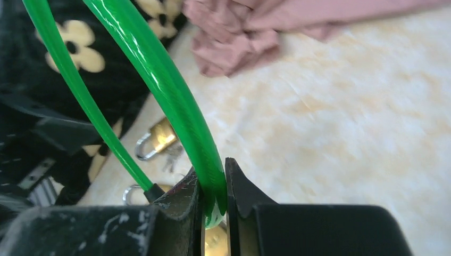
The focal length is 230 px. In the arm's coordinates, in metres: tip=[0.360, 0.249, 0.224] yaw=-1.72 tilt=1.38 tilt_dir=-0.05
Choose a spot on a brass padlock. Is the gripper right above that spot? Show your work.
Brass padlock: pixel (161, 136)
Where the gripper would land: (287, 208)
Error right in the image ≈ -0.223 m
Error up in the image ≈ 0.146 m
Image right, in the arm's axes = (cos(yaw), sin(yaw)) = (cos(-1.72), sin(-1.72)) = (-0.149, -0.989)
Image up, in the arm's axes = (-sin(yaw), cos(yaw)) = (0.989, -0.149)
Move = error right · image right + error up · image up = -0.223 · (-0.149, -0.989) + 0.146 · (0.989, -0.149) = (0.178, 0.199) m
New position = tip + move = (0.360, 0.249) + (0.178, 0.199) = (0.538, 0.448) m
Distance to move = √(0.178² + 0.199²) = 0.267 m
Lined up (within 0.02 m)? 0.267 ≥ 0.02, so no
